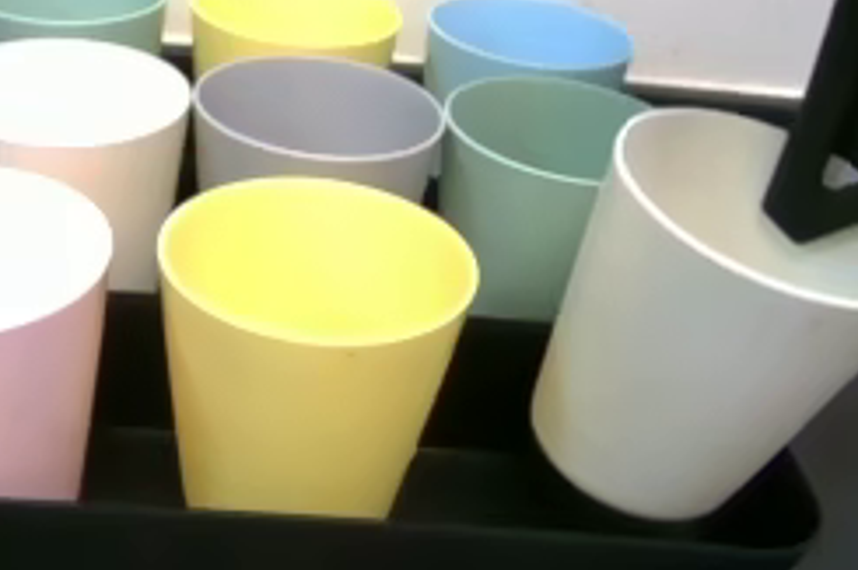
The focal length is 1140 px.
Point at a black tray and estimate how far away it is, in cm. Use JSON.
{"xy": [218, 557], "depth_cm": 27.3}
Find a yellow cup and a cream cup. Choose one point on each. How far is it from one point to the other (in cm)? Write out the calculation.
Yellow cup: pixel (309, 368), depth ≈ 24.7 cm
Cream cup: pixel (709, 330), depth ≈ 24.2 cm
Difference across the image ≈ 8.6 cm
Depth difference = 24.7 - 24.2 = 0.5 cm
Straight-line distance = sqrt(difference across the image^2 + depth difference^2) = sqrt(8.6^2 + 0.5^2) = 8.6 cm
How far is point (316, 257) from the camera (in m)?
0.304
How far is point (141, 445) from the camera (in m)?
0.344
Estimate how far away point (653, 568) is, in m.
0.273
